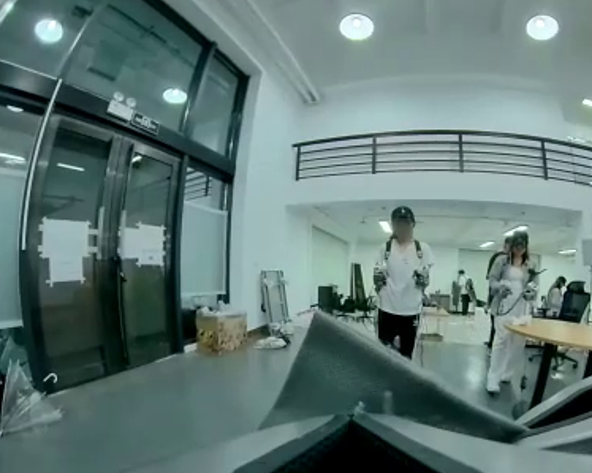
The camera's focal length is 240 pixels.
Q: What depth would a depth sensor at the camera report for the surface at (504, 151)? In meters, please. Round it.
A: 3.2 m or so.
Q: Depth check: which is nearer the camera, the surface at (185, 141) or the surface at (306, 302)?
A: The surface at (185, 141) is closer.
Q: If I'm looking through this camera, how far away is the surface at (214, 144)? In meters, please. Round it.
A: It's about 3.7 m away.
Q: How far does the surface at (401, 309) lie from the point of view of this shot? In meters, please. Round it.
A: Its depth is about 1.6 m.
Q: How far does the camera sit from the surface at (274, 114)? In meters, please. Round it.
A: Close to 4.3 m.
